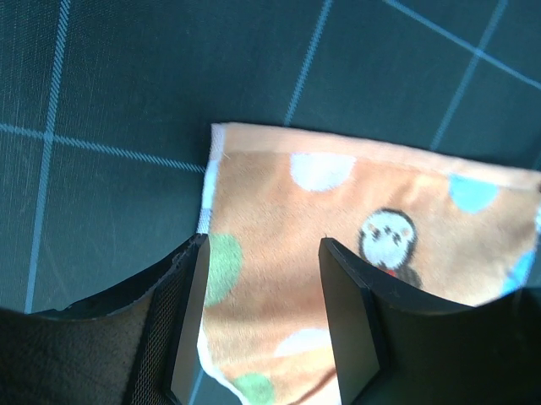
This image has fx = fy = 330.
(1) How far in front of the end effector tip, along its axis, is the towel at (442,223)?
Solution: 0.063 m
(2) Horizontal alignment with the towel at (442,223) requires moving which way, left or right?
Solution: right
